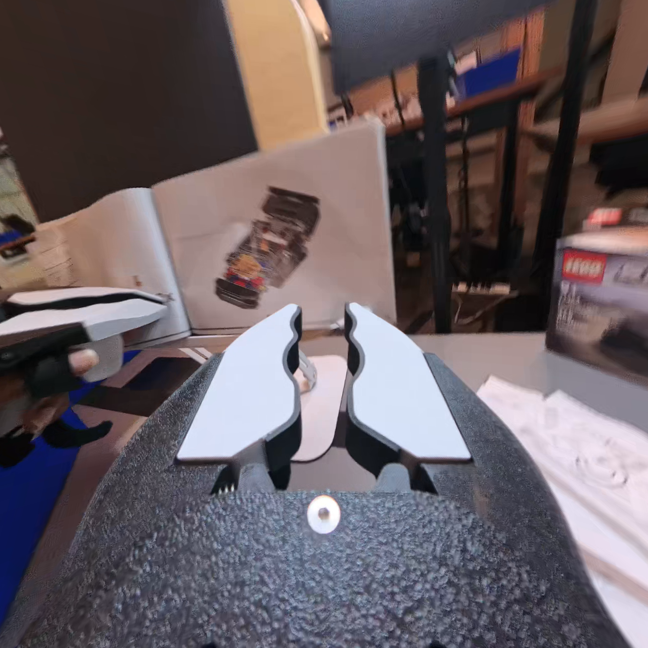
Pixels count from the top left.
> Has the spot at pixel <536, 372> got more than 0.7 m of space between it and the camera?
nope
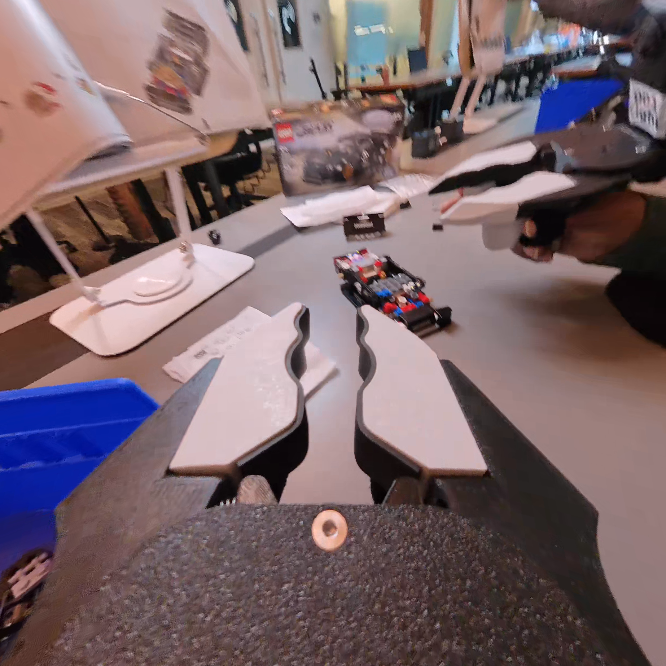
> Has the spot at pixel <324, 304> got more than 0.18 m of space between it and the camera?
yep
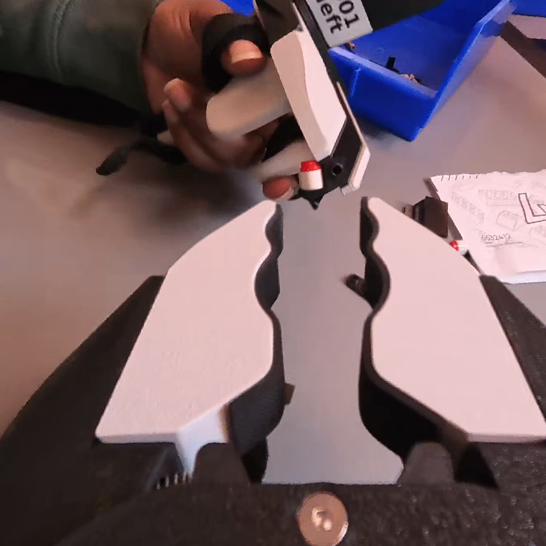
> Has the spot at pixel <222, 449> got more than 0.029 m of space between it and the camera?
yep
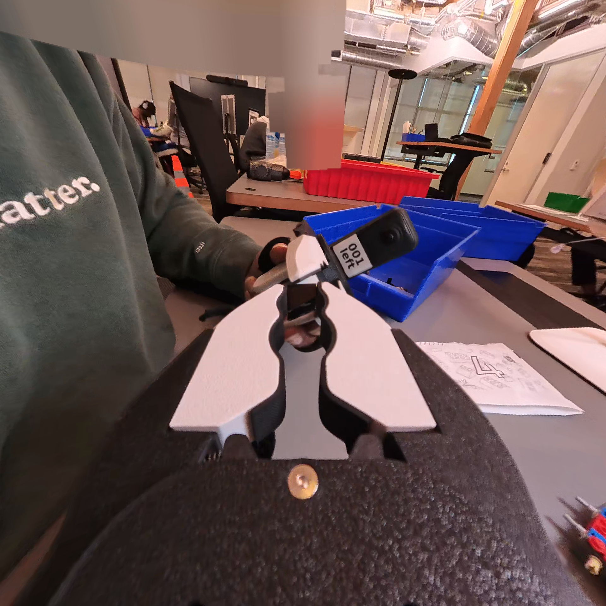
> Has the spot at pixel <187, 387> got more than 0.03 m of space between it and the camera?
yep
